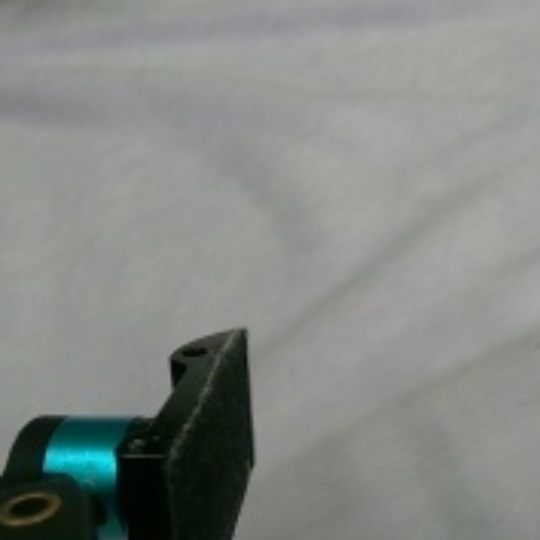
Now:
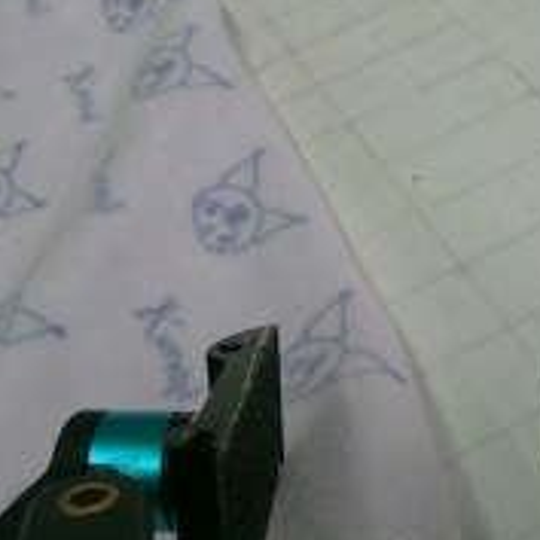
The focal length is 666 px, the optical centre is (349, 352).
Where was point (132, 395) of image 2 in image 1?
hidden
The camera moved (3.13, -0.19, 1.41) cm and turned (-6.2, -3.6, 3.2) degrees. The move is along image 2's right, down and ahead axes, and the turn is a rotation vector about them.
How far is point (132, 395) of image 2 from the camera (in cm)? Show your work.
Same point in image 1: hidden, so can't triangulate
Depth by eye ≈ 13.1 cm
